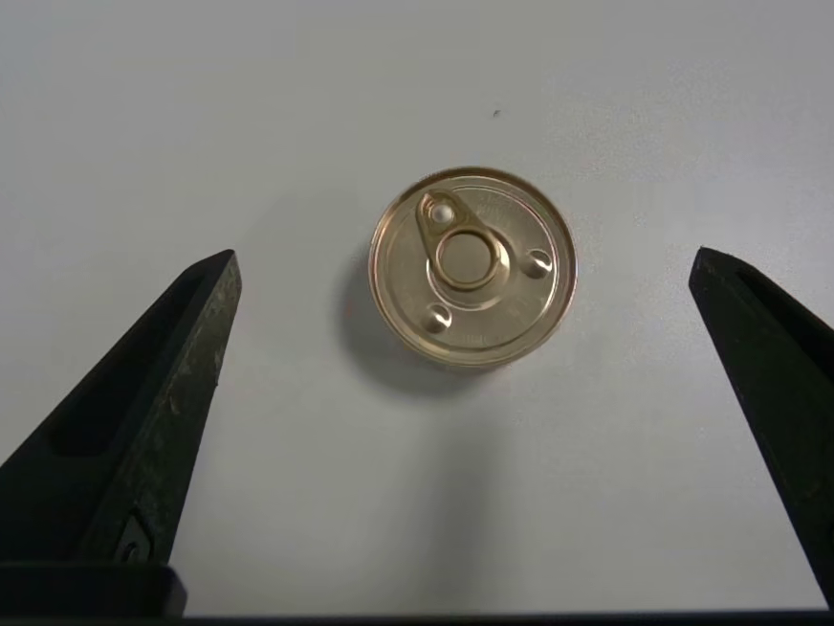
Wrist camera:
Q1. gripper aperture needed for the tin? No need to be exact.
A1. 7 centimeters.

